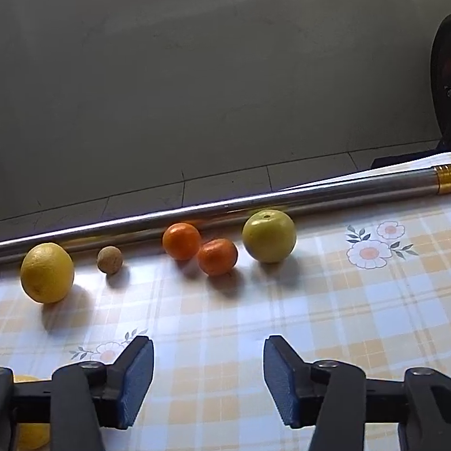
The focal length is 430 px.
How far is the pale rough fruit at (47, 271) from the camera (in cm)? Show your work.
True size ~ 5.9 cm
Edges: (47, 242), (47, 303)
Apparent size = 303 - 242 = 61 px
Depth = focal length * true size / apparent size = 430 * 5.9 / 61 = 41.6 cm
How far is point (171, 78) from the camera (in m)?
1.323
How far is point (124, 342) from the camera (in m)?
0.350
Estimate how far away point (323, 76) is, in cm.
129.1
